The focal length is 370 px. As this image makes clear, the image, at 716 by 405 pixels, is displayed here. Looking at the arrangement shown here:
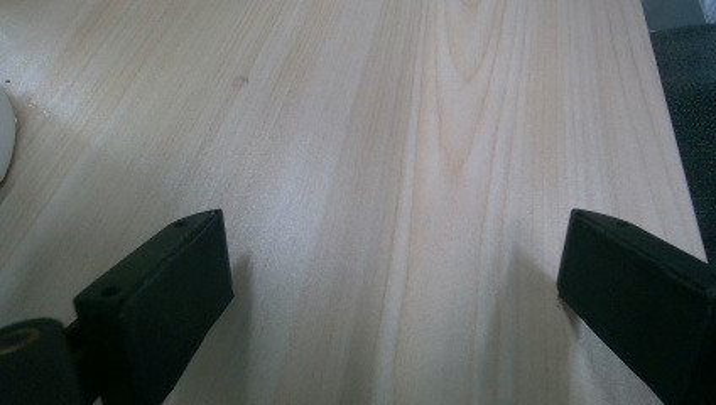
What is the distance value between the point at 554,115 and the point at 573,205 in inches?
1.38

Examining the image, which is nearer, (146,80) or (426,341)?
(426,341)

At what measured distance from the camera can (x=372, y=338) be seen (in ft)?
0.303

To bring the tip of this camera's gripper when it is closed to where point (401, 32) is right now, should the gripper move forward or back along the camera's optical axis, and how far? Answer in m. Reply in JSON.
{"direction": "forward", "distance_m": 0.033}

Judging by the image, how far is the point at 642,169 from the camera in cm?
11.7

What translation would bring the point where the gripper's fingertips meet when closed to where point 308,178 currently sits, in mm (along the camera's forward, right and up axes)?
(2, -26, 14)

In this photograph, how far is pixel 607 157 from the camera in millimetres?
118

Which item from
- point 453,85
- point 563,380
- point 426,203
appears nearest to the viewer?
point 563,380

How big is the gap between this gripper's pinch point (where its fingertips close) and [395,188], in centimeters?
1.1

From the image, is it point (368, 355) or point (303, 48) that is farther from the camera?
point (303, 48)

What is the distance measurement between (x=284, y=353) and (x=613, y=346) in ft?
0.237

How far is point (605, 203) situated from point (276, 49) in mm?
126

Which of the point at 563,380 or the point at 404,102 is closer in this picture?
the point at 563,380

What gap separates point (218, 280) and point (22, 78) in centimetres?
12.3

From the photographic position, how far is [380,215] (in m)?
0.108

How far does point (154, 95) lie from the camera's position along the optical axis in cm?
13.0

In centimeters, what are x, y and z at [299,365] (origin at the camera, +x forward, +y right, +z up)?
(8.9, -1.4, -4.0)

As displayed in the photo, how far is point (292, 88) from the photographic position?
0.131 meters

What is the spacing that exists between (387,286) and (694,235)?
0.092m

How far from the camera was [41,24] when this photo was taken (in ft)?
0.481

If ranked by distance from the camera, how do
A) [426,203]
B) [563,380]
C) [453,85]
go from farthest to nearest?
[453,85], [426,203], [563,380]

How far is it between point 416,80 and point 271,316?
0.094 metres

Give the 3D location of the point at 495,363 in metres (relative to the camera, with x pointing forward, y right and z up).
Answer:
(0.090, 0.034, -0.040)

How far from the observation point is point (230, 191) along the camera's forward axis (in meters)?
0.112

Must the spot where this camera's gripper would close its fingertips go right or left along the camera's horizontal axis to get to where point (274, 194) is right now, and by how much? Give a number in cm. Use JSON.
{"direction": "left", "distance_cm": 3.6}

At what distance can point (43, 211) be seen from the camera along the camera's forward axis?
108 millimetres

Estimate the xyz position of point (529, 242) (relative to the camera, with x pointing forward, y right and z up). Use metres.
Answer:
(0.105, 0.050, -0.012)
